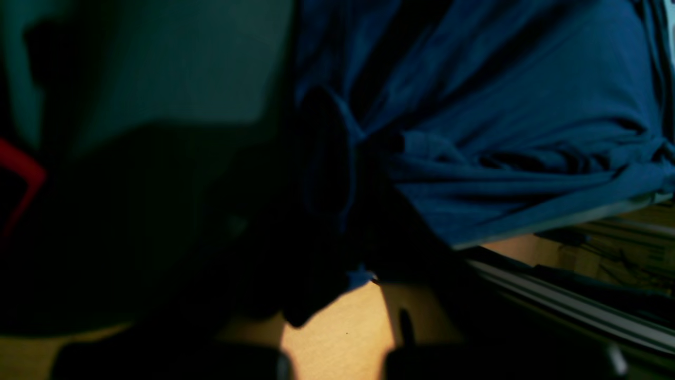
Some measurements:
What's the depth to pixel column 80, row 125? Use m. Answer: 0.085m.
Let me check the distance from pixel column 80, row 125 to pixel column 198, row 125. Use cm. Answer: 3.2cm.
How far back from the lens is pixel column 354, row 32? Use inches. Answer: 4.5in.
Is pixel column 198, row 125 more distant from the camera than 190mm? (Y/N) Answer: N.
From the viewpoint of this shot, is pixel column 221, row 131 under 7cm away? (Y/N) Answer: N.
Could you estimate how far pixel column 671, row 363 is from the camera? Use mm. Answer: 206mm.
